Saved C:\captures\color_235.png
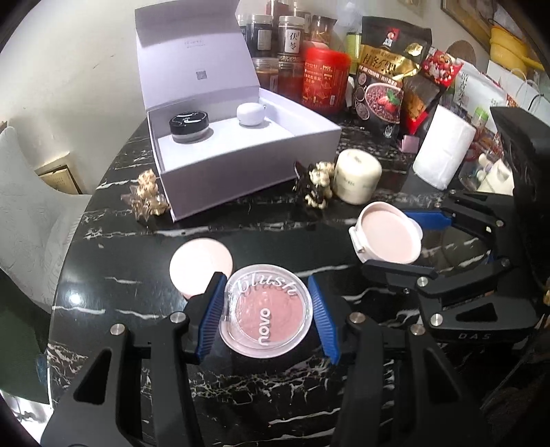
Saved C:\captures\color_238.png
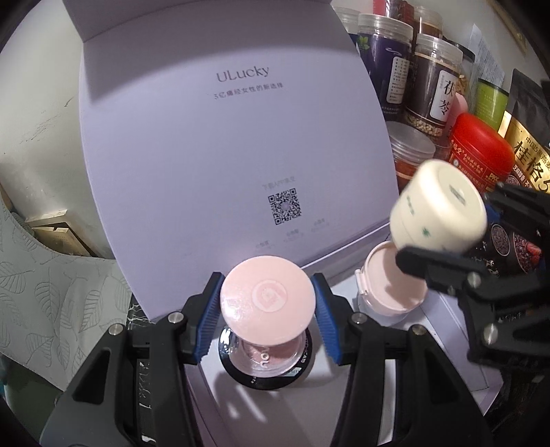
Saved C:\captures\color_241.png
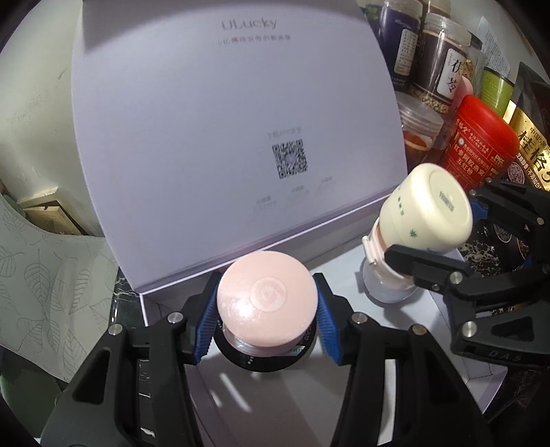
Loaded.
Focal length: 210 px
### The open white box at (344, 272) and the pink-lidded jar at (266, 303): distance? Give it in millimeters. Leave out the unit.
100

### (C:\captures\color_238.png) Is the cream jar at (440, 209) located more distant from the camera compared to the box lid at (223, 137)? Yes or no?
no

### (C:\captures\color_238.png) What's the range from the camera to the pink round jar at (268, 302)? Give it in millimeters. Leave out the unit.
96

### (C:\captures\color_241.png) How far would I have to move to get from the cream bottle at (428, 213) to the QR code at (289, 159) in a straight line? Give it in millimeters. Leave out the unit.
79

